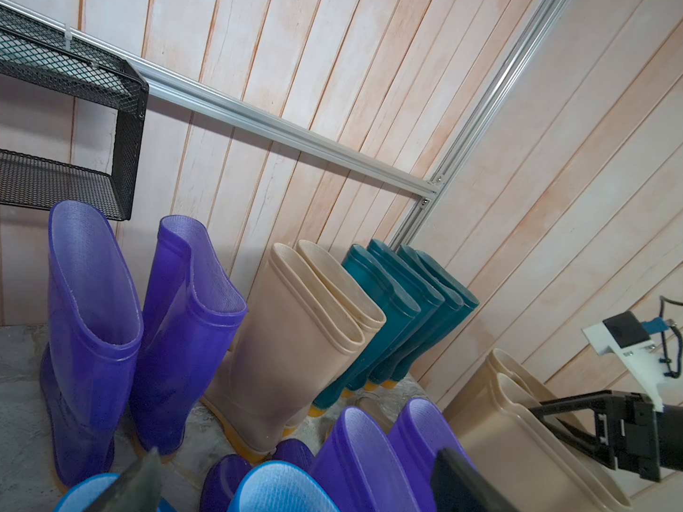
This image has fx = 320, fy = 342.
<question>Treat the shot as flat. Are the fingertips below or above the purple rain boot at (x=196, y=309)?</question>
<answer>Below</answer>
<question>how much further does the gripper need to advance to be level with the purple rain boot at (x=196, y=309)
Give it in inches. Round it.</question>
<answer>About 7 in</answer>
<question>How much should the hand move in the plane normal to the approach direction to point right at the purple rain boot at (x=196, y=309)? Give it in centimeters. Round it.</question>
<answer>Left by 8 cm and down by 5 cm</answer>
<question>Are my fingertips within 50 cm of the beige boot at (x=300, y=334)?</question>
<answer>Yes</answer>
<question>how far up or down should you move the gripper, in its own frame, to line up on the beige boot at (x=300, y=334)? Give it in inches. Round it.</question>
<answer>Down by 5 in</answer>
